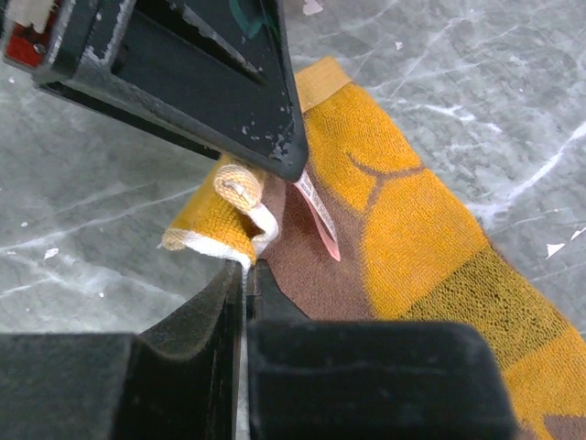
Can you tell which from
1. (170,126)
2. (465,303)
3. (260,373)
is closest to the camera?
(260,373)

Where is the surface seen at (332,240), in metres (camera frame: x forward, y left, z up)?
(0.182, -0.018, -0.009)

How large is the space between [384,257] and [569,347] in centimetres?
8.8

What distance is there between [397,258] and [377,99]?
87mm

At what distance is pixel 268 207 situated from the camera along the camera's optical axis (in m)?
0.148

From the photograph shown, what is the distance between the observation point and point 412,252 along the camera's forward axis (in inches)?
7.34

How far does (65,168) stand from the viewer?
0.190 m

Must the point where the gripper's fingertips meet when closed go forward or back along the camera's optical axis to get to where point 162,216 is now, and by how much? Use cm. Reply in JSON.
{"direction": "forward", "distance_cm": 4.2}

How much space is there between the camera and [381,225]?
189 mm

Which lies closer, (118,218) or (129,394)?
(129,394)

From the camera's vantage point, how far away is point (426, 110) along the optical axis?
0.711 ft

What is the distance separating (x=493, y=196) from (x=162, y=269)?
170mm

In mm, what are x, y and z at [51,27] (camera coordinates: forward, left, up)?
(78, 50, 40)

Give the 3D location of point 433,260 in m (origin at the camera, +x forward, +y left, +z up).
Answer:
(0.186, -0.063, -0.019)

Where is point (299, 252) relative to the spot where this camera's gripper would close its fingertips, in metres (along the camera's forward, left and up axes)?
(0.035, -0.020, 0.003)

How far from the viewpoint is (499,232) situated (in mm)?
206

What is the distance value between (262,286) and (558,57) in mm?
228

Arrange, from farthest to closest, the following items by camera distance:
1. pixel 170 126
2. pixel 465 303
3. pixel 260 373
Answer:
1. pixel 465 303
2. pixel 170 126
3. pixel 260 373

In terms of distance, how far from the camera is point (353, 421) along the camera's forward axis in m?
0.030

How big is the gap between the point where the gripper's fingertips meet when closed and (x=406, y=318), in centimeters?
7.8

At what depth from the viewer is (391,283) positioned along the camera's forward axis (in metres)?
0.182

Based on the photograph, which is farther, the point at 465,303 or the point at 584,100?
the point at 584,100

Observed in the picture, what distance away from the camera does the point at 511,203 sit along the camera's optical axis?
210 mm

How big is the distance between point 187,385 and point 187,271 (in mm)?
144

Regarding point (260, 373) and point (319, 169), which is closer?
point (260, 373)

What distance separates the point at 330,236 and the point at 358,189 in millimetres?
28

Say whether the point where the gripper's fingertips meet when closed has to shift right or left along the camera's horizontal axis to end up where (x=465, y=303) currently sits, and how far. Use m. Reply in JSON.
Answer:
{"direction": "right", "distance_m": 0.093}
